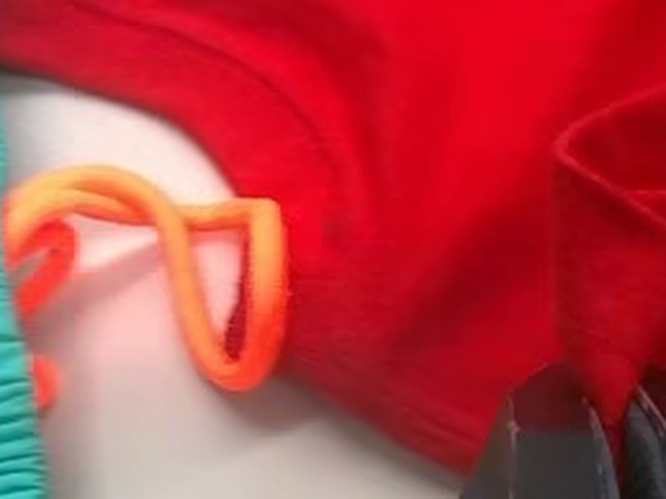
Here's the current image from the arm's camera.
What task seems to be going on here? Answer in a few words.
Handling a piece of clothing
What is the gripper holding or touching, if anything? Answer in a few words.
Red fabric
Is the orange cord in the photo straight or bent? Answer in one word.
Bent
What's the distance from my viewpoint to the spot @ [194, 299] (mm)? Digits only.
152
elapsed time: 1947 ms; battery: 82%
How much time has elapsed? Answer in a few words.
1947 ms
